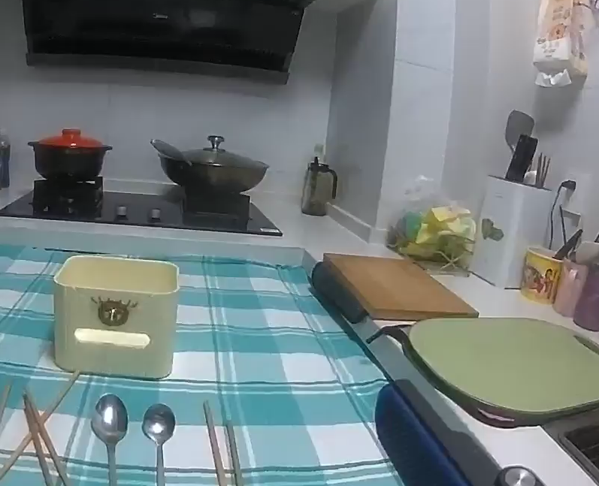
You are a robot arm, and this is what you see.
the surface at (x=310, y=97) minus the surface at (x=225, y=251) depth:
54 centimetres
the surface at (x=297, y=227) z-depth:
134 centimetres
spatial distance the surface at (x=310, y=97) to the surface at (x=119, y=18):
72 centimetres
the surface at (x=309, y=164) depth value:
158 centimetres
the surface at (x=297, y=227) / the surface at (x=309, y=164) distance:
33 centimetres
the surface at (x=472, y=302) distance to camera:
93 centimetres
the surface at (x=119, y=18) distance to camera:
121 centimetres
